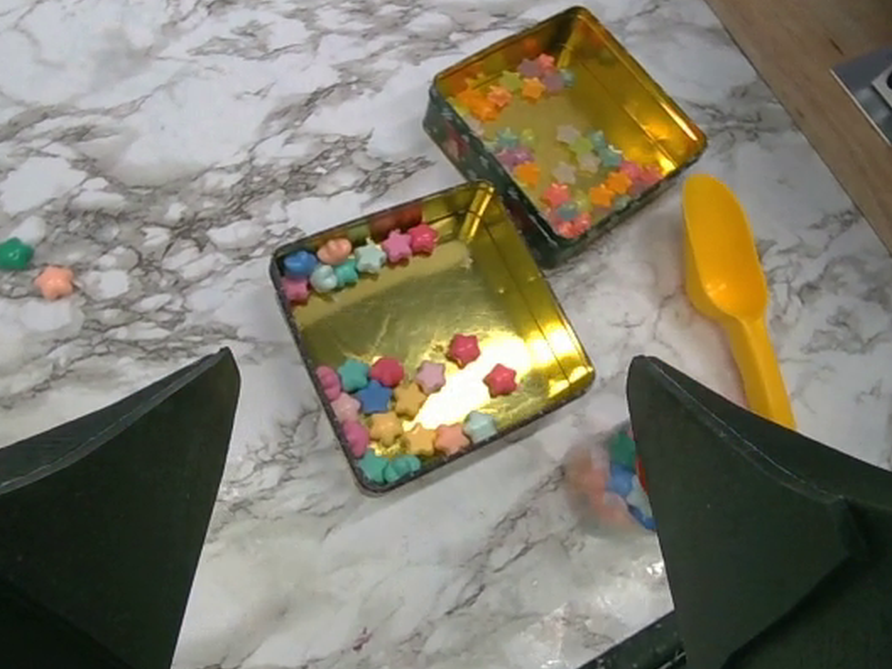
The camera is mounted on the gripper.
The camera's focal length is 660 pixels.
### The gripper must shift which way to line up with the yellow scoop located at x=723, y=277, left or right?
right

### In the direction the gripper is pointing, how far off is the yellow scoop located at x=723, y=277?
around 24.9 centimetres

